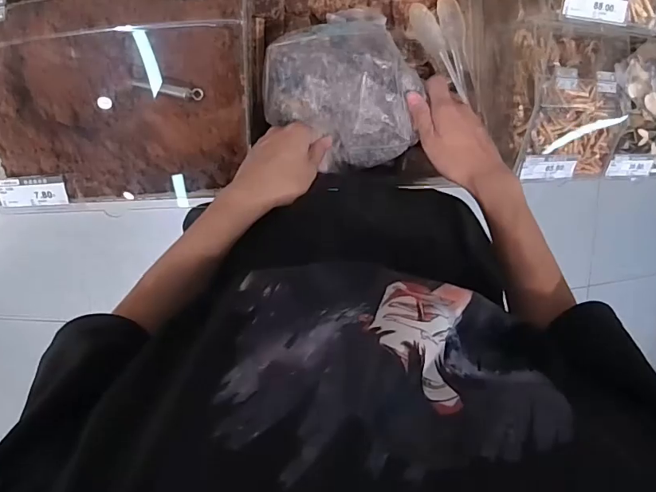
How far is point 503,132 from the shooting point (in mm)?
698

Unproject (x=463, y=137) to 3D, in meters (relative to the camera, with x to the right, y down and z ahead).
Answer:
(0.142, -0.112, 0.495)

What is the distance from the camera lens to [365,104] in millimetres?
522

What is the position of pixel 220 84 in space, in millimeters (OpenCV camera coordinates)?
(-118, -174, 510)

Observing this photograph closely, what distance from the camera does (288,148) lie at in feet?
1.56

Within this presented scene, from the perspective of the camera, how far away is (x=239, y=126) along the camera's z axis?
545mm

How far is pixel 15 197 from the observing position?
51.9 cm

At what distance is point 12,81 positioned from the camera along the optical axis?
18.28 inches

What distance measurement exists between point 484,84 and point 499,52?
5.6 cm

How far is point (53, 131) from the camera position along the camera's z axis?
1.641 ft

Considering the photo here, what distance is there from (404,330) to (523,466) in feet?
0.36

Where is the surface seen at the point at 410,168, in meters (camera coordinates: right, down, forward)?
(0.110, -0.102, 0.642)

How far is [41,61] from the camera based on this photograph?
0.46 m

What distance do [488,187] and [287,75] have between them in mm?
250

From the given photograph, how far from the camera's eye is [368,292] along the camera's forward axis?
1.077 ft

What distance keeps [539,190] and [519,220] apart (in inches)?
45.65
